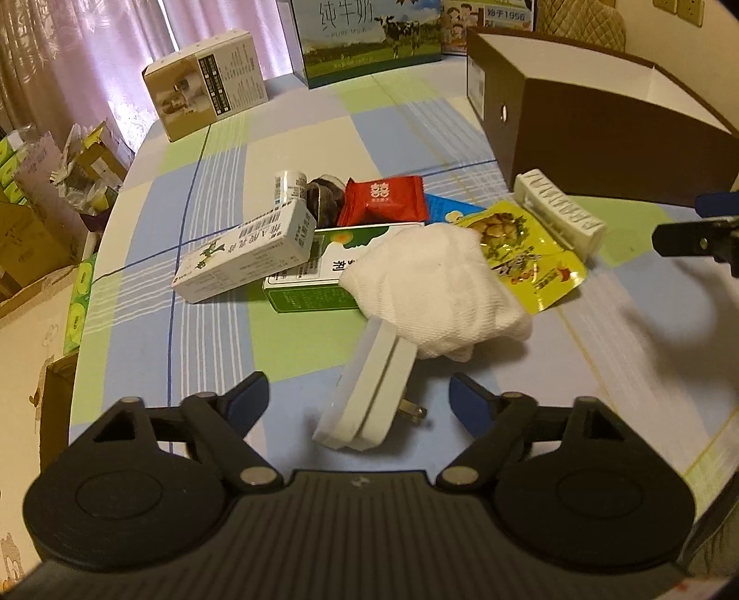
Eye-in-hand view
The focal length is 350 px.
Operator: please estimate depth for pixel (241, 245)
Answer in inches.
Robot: 8.8 inches
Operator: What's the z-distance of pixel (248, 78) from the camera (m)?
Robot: 0.461 meters
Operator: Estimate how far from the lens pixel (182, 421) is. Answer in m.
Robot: 0.084 meters
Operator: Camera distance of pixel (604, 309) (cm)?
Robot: 21.8 centimeters
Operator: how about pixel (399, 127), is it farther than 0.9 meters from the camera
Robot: No
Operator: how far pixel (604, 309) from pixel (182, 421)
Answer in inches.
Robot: 10.8 inches
